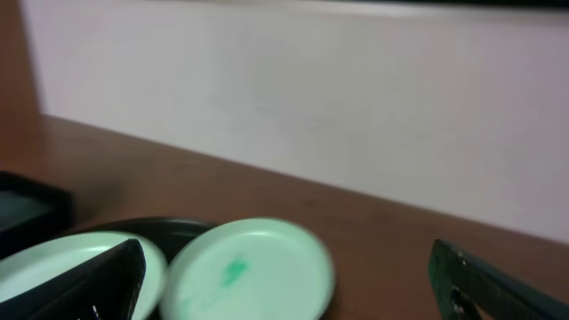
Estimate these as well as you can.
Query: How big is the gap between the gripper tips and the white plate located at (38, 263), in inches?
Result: 15.1
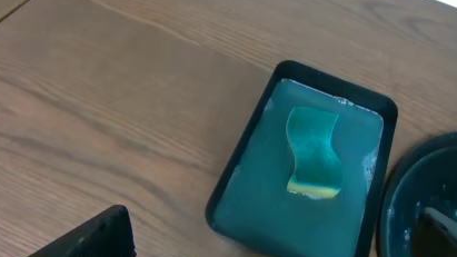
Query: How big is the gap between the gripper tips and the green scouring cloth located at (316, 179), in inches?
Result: 14.3
